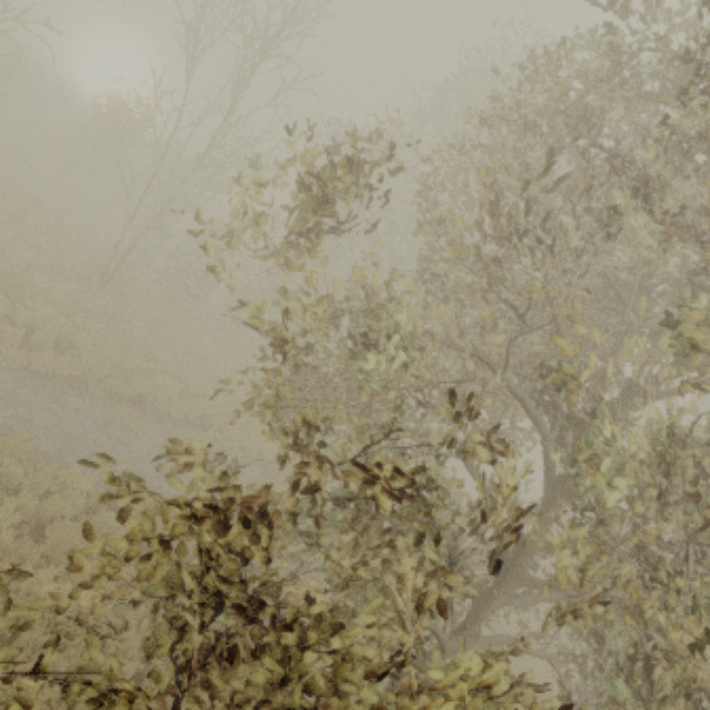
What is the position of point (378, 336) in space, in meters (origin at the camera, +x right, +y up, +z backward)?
(0.31, 0.22, -7.41)

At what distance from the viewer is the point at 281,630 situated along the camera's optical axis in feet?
12.7

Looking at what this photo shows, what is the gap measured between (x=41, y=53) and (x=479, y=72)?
28901mm

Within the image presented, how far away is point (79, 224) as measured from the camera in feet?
70.2

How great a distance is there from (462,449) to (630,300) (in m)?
5.21

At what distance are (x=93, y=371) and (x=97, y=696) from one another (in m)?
13.5

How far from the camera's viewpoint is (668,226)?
5.78m

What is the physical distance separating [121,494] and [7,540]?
22.0ft

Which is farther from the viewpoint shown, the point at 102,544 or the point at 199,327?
the point at 199,327

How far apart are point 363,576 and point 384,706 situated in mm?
902

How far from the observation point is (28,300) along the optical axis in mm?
15673

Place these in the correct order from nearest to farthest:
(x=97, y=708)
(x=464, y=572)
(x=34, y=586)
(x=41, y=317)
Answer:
(x=97, y=708) < (x=464, y=572) < (x=34, y=586) < (x=41, y=317)

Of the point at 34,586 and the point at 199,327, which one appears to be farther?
the point at 199,327

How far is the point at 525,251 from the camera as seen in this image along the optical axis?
6549 millimetres

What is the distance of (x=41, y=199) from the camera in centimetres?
2096

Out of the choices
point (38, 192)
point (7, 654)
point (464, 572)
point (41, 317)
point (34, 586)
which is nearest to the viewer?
point (7, 654)

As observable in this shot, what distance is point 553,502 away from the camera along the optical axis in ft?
28.1

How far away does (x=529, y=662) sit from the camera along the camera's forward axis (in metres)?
17.5

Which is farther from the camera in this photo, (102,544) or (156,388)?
(156,388)

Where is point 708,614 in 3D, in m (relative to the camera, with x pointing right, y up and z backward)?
(2.15, -1.56, -3.85)

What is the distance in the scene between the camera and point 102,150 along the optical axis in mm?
26718
